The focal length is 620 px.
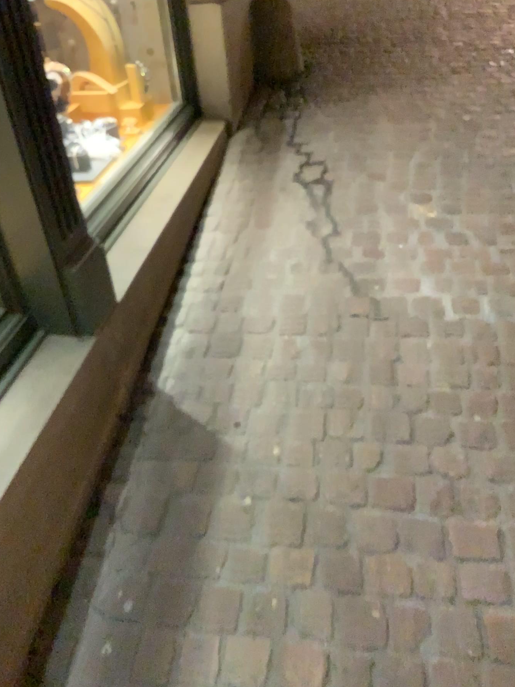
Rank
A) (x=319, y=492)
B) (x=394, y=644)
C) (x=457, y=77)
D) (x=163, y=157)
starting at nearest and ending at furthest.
(x=394, y=644), (x=319, y=492), (x=163, y=157), (x=457, y=77)

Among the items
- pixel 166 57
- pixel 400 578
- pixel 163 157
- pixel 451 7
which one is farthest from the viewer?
pixel 451 7

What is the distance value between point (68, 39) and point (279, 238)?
161cm

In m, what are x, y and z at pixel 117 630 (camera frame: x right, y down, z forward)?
(-0.28, 0.58, 1.27)

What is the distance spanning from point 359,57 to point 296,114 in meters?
1.01

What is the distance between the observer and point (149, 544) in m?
1.42

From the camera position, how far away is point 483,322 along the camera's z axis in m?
1.90

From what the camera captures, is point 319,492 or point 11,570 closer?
point 11,570

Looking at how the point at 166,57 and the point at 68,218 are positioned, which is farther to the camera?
the point at 166,57

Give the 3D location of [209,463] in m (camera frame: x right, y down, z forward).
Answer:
(-0.12, 0.30, 1.58)

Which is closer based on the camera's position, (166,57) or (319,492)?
(319,492)

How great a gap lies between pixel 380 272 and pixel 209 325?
2.04 feet

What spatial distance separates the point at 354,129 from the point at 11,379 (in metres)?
2.31

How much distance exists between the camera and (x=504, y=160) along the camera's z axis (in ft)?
8.96

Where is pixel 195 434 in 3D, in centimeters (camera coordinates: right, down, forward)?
(-16, 24, 166)

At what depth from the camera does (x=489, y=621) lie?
4.01ft

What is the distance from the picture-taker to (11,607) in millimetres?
1218

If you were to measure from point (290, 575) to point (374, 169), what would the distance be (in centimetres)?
197

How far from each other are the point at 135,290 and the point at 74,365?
42cm

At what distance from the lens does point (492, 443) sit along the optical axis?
1.54 meters

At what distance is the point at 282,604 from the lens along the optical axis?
128 centimetres

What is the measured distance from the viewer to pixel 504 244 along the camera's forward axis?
2219 millimetres

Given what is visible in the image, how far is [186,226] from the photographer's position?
2451mm
